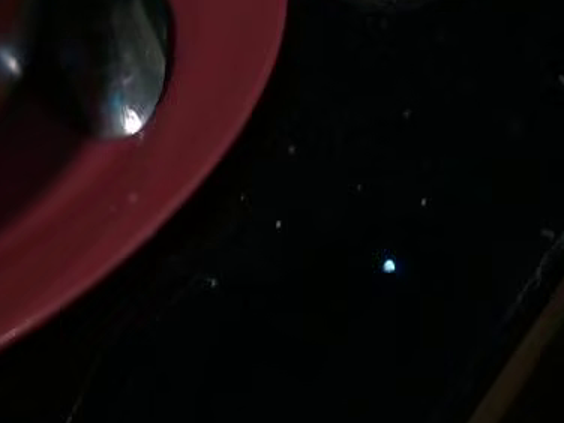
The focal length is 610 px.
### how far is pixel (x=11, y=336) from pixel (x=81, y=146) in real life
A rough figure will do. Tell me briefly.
I'd say 7cm.

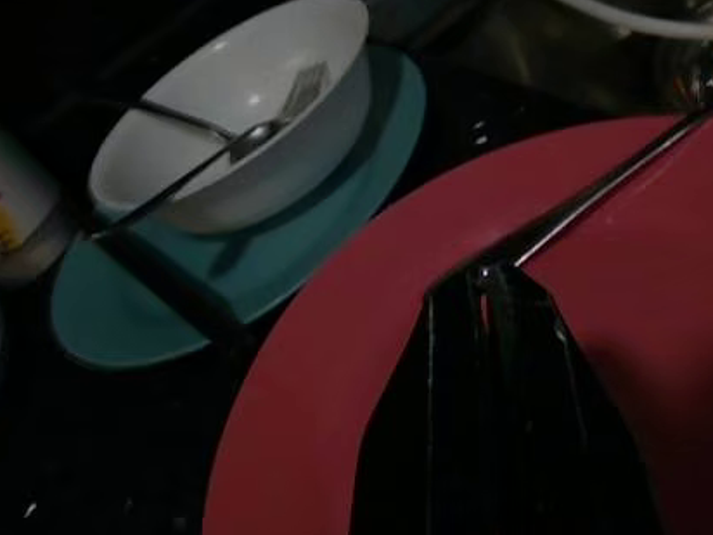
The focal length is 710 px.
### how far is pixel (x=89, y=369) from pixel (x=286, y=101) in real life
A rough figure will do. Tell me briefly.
I'd say 17cm.

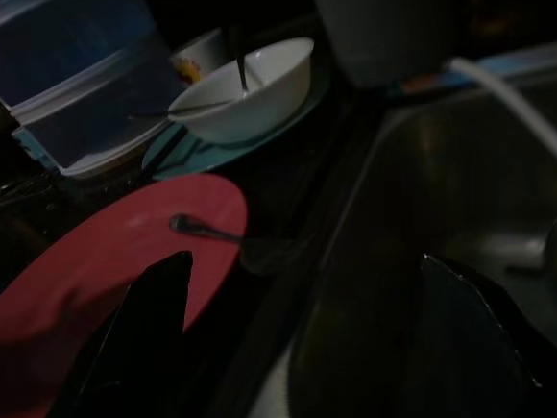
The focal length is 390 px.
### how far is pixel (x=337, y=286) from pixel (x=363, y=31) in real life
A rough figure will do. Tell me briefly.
I'd say 22cm.

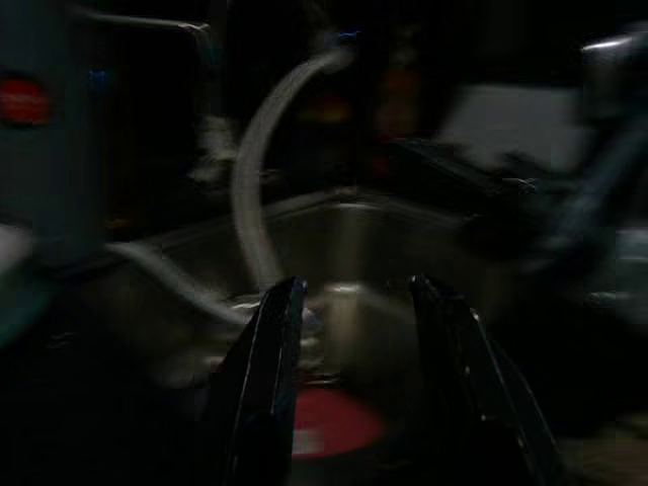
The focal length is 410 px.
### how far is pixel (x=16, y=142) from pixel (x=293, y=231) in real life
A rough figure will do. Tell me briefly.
I'd say 40cm.

